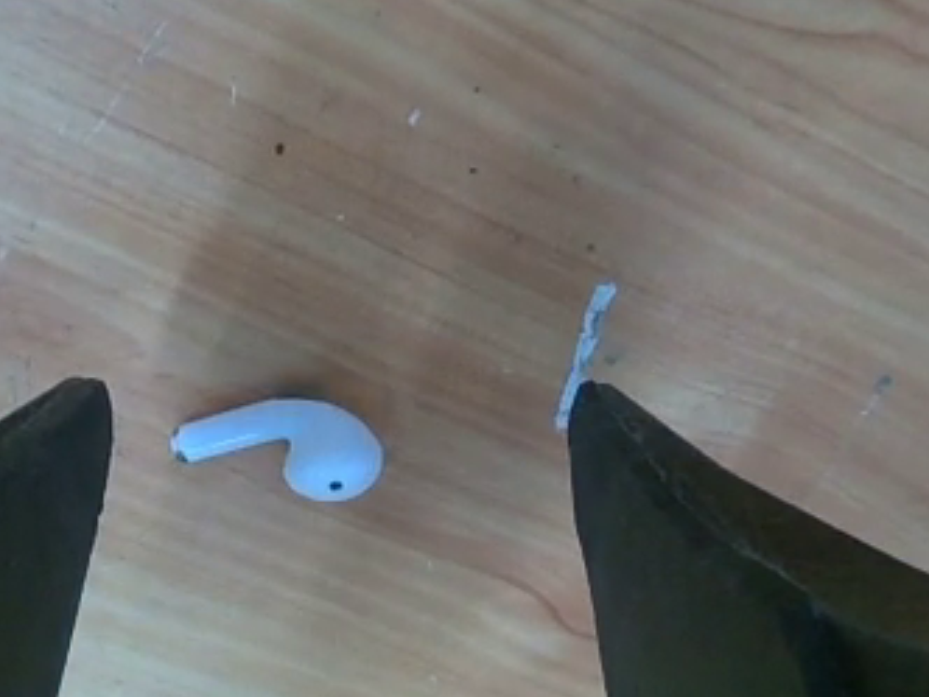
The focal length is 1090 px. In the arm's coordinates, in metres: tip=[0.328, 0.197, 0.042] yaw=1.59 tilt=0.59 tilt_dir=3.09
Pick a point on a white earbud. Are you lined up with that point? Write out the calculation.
White earbud: pixel (331, 452)
Going straight down, the gripper lands at: (335, 347)
Offset right in the image: about -0.001 m
Offset up in the image: about -0.015 m
Image right, in the arm's axes = (cos(yaw), sin(yaw)) = (cos(1.59), sin(1.59)) = (-0.019, 1.000)
Image up, in the arm's axes = (-sin(yaw), cos(yaw)) = (-1.000, -0.019)
Move = offset right * image right + offset up * image up = -0.001 * (-0.019, 1.000) + (-0.015) * (-1.000, -0.019) = (0.015, -0.001) m
New position = tip + move = (0.328, 0.197) + (0.015, -0.001) = (0.343, 0.196) m
Length of the move = sqrt(0.015^2 + (-0.001)^2) = 0.015 m
Lined up (within 0.02 m)? 0.015 < 0.02, so yes
